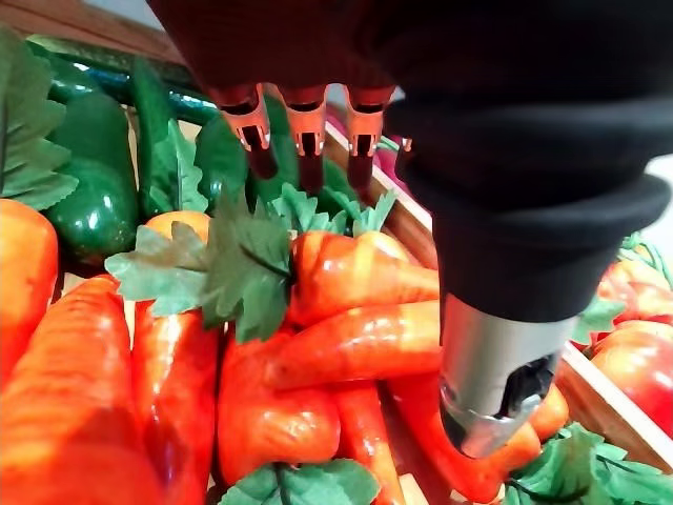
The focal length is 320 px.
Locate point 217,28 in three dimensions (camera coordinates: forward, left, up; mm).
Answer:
(73, 30, 53)

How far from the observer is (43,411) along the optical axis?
98mm

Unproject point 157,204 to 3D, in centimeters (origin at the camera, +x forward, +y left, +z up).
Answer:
(19.6, 11.6, 3.5)

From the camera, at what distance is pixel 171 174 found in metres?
0.207

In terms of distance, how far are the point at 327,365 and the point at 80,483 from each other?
8.0 cm

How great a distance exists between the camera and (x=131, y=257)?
0.146m

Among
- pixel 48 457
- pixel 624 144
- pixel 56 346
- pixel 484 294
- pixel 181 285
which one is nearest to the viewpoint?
pixel 624 144

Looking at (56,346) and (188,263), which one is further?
(188,263)

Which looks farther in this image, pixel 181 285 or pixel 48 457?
pixel 181 285

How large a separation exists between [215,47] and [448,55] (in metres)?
0.062

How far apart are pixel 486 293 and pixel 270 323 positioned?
4.01 inches

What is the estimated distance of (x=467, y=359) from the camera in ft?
0.252

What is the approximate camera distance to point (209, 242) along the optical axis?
14.7 centimetres

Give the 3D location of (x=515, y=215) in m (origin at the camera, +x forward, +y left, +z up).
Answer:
(0.054, -0.029, 0.008)

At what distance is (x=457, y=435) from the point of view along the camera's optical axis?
88mm

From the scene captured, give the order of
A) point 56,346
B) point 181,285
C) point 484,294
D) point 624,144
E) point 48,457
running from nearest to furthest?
point 624,144 < point 484,294 < point 48,457 < point 56,346 < point 181,285

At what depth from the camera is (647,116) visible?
44 mm

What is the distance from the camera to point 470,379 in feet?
0.257

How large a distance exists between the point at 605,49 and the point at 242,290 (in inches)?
5.16

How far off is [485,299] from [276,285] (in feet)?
0.327

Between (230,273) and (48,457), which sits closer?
(48,457)

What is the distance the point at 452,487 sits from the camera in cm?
15.8

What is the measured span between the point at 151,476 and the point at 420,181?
4.82 inches
